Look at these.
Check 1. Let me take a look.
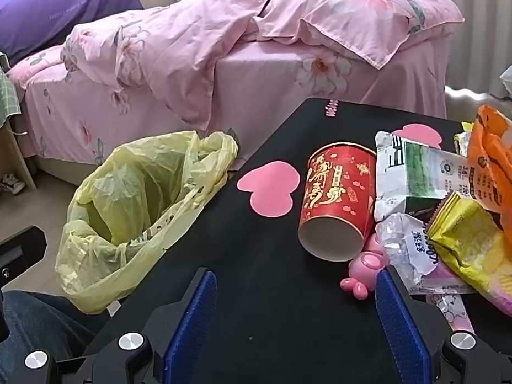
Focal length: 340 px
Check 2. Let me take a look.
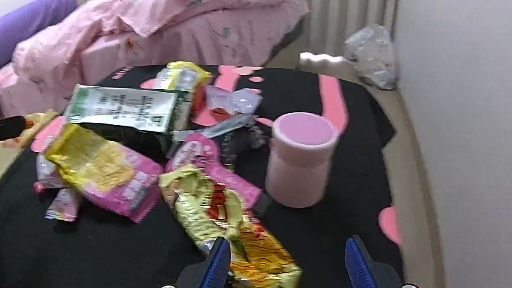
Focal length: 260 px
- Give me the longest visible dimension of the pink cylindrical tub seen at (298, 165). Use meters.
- 0.081 meters
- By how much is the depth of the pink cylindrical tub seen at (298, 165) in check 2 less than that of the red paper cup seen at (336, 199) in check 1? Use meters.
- 0.057 meters
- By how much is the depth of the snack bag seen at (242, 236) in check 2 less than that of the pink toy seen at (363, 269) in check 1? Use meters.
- 0.075 meters
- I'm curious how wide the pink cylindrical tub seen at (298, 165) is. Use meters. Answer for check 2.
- 0.050 meters
